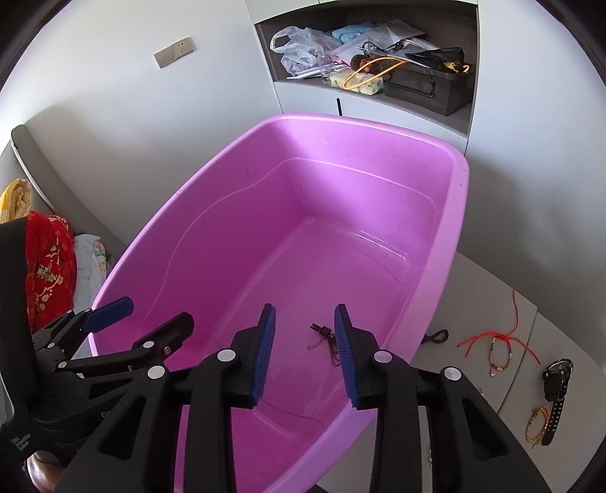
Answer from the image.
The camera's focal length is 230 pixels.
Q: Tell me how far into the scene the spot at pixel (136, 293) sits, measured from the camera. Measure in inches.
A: 8.0 in
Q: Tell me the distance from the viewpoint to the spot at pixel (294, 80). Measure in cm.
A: 88.9 cm
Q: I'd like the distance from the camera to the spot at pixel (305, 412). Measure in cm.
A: 24.1 cm
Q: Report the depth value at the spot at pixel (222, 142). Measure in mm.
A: 1065 mm
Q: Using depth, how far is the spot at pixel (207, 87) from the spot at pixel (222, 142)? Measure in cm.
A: 32.3 cm
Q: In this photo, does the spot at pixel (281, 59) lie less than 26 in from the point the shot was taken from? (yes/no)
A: No
